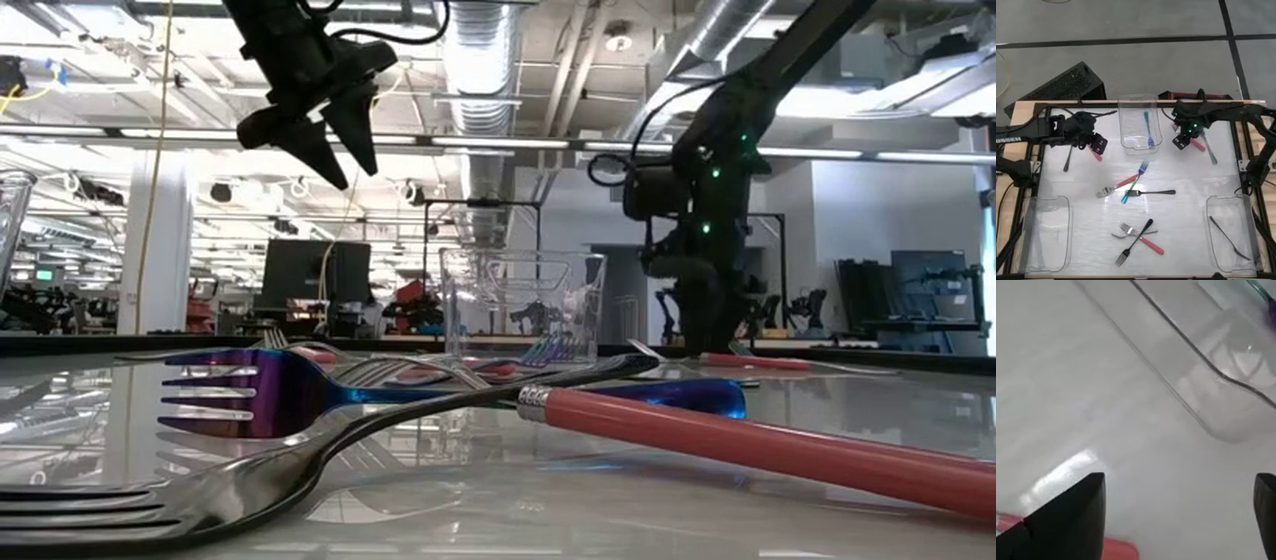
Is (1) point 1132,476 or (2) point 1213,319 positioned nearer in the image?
(1) point 1132,476

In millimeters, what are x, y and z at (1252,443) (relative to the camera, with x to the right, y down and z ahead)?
(99, 20, 324)

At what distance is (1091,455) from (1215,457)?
10.1 centimetres

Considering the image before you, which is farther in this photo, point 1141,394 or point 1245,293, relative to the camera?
point 1245,293

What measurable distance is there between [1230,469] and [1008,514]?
0.575 feet

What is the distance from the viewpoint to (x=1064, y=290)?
1.128 feet

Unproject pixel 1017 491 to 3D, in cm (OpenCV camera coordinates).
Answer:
(-8.7, 5.3, 28.4)

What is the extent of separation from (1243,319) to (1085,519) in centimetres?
32.0

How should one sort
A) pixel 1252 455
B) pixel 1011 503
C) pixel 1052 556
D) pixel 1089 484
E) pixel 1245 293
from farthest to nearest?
1. pixel 1245 293
2. pixel 1252 455
3. pixel 1011 503
4. pixel 1089 484
5. pixel 1052 556

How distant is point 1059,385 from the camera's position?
0.315 m

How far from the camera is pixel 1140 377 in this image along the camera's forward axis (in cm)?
32.7

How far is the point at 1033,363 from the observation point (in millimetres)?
318

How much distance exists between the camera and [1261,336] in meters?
0.357

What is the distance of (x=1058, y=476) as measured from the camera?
0.958 feet

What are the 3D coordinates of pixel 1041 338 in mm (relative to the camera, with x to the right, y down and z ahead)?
(-79, -68, 326)

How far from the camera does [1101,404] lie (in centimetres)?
31.5

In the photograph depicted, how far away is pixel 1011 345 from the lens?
321 mm

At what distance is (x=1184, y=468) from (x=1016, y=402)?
0.143 meters

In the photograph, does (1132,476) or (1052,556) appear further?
(1132,476)

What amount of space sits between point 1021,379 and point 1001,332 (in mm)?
46

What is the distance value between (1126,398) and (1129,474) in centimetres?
6.3

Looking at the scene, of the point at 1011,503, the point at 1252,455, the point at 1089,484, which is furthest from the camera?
the point at 1252,455

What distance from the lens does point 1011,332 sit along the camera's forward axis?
0.324 meters
